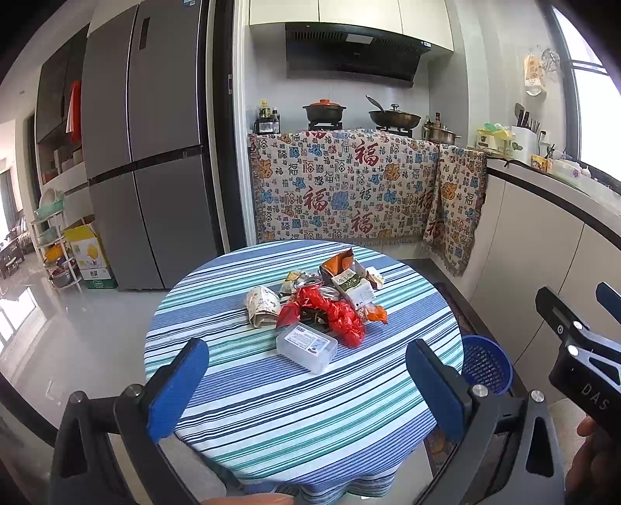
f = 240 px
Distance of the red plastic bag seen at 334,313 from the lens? That's 39.2 cm.
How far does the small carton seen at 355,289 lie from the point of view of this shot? I'd say 41.3 cm.
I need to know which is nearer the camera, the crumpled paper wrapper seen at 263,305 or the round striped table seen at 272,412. The round striped table is the nearer one.
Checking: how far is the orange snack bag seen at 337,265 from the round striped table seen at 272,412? About 34.0 cm.
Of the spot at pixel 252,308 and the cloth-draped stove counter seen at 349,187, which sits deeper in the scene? Farther: the cloth-draped stove counter seen at 349,187
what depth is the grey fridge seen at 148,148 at Close to 89.6 cm.
